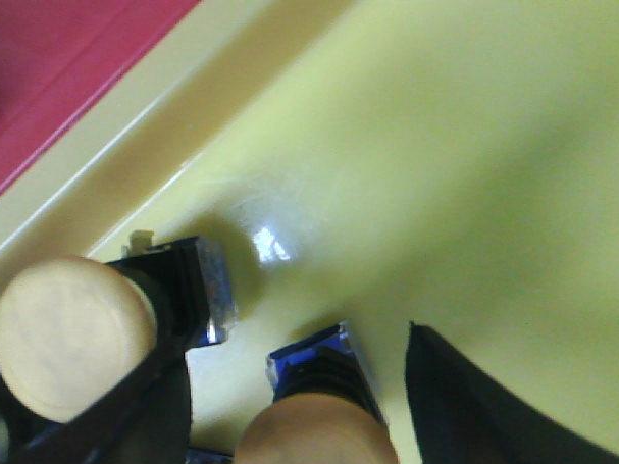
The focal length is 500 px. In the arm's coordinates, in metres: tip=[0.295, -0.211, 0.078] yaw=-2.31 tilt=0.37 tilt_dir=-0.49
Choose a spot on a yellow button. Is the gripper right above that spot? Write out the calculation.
Yellow button: at (316, 429)
Spot straight below the gripper: (321, 321)
Error right in the image ≈ 0.003 m
Error up in the image ≈ -0.011 m
Image right, in the arm's axes = (cos(yaw), sin(yaw)) = (cos(-2.31), sin(-2.31)) = (-0.674, -0.739)
Image up, in the arm's axes = (-sin(yaw), cos(yaw)) = (0.739, -0.674)
Move = error right * image right + error up * image up = 0.003 * (-0.674, -0.739) + (-0.011) * (0.739, -0.674) = (-0.010, 0.005) m
New position = tip + move = (0.295, -0.211) + (-0.010, 0.005) = (0.285, -0.206) m
Distance to move = sqrt((-0.010)^2 + 0.005^2) = 0.011 m
Lined up (within 0.02 m)? 0.011 < 0.02, so yes
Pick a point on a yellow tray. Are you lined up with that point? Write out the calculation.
Yellow tray: at (428, 153)
Spot straight below the gripper: (321, 321)
Error right in the image ≈ 0.039 m
Error up in the image ≈ 0.058 m
Image right, in the arm's axes = (cos(yaw), sin(yaw)) = (cos(-2.31), sin(-2.31)) = (-0.674, -0.739)
Image up, in the arm's axes = (-sin(yaw), cos(yaw)) = (0.739, -0.674)
Move = error right * image right + error up * image up = 0.039 * (-0.674, -0.739) + 0.058 * (0.739, -0.674) = (0.017, -0.068) m
New position = tip + move = (0.295, -0.211) + (0.017, -0.068) = (0.312, -0.279) m
Distance to move = sqrt(0.017^2 + (-0.068)^2) = 0.070 m
Lined up (within 0.02 m)? 0.070 >= 0.02, so no
